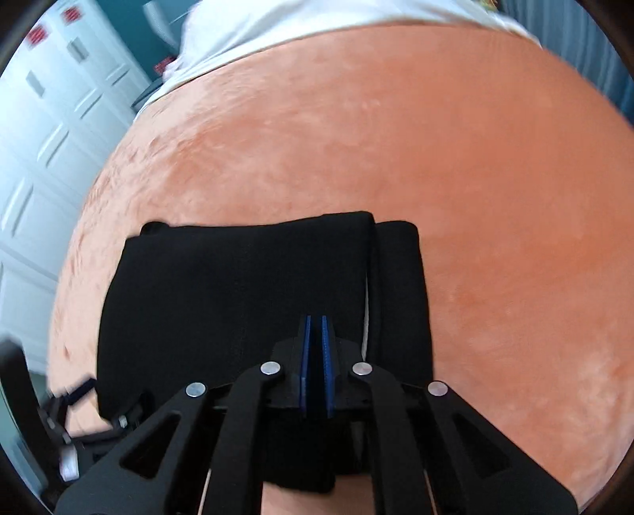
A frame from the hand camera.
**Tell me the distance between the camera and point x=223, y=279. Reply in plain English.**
Point x=223, y=279 sits 170 mm from the camera.

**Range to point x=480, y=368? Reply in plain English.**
The picture puts point x=480, y=368 at a depth of 123 mm.

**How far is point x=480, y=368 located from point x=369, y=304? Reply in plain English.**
Measured in 3D, the distance from point x=480, y=368 to point x=369, y=304 is 92 mm.

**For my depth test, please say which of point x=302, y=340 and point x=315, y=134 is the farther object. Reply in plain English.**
Of the pair point x=302, y=340 and point x=315, y=134, the one farther out is point x=315, y=134.

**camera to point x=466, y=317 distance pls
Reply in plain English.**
The camera is separated from point x=466, y=317 by 141 mm.

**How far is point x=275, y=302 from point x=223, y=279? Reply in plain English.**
The direct distance between point x=275, y=302 and point x=223, y=279 works out to 48 mm.

